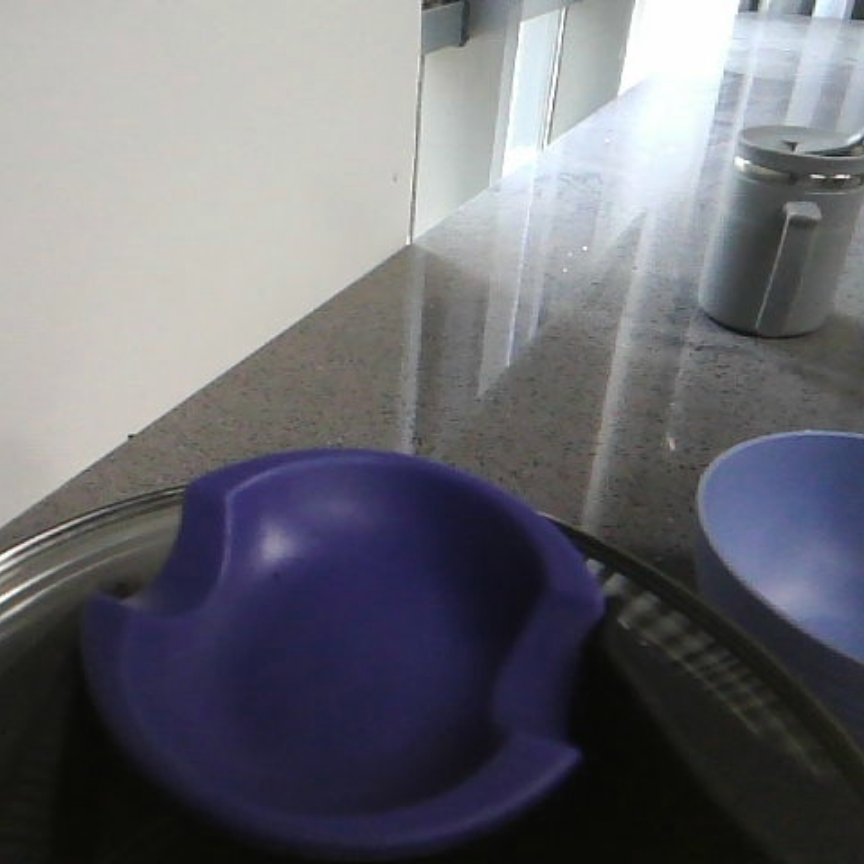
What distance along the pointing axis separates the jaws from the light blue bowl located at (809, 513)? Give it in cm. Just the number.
23.5
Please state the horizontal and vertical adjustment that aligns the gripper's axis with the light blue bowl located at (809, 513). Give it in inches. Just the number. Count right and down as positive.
[7.8, 4.2]
